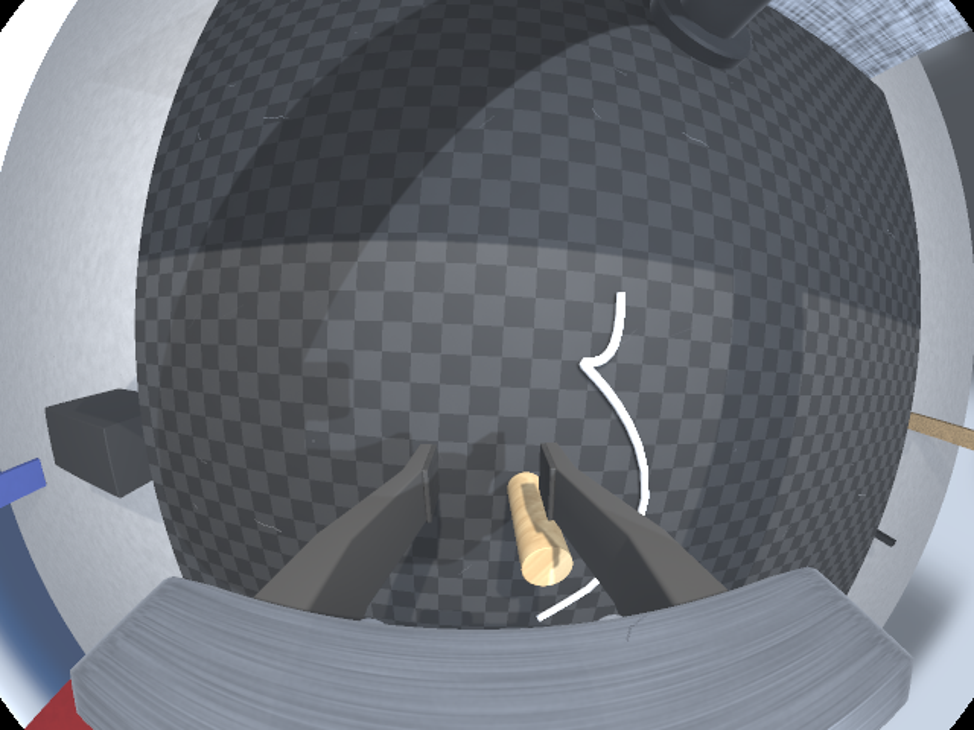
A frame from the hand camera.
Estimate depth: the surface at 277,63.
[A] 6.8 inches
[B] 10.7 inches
A
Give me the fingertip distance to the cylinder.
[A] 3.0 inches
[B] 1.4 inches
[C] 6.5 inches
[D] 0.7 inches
B
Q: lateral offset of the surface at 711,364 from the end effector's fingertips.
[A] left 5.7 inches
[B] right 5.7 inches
B
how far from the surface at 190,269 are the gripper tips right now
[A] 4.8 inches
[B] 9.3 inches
B
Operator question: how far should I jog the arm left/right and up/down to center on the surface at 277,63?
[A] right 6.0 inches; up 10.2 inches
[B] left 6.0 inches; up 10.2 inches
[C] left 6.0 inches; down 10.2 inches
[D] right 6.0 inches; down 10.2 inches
B
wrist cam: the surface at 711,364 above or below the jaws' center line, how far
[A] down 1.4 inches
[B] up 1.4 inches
B
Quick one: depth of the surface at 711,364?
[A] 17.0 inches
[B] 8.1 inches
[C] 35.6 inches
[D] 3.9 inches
B
